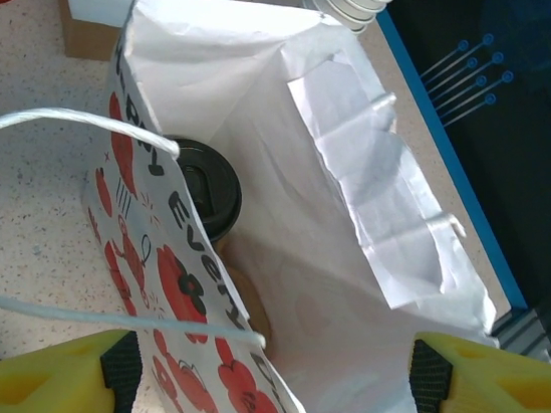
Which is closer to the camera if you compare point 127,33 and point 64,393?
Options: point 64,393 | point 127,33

point 64,393

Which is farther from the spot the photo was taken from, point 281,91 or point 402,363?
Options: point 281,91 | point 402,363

point 281,91

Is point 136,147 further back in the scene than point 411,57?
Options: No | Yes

No

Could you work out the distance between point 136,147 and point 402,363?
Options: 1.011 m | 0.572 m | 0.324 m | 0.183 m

0.183 m

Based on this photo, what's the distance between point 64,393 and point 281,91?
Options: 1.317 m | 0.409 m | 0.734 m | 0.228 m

0.228 m

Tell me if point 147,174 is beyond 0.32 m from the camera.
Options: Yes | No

No

